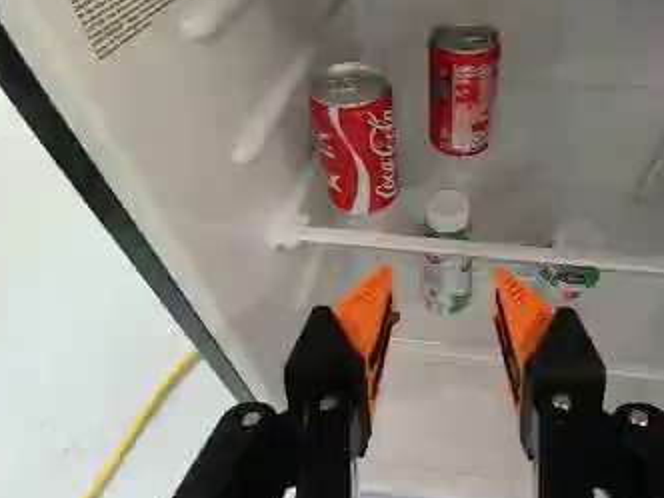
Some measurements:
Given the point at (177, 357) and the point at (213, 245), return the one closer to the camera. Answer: the point at (213, 245)
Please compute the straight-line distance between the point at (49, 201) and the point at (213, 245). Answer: 0.892 meters
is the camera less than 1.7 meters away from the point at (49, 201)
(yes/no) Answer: yes
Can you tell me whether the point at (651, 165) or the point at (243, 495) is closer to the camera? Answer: the point at (243, 495)
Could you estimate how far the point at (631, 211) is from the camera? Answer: 0.545 meters
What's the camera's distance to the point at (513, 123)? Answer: 0.545 meters
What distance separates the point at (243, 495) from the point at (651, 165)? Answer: 0.590 meters
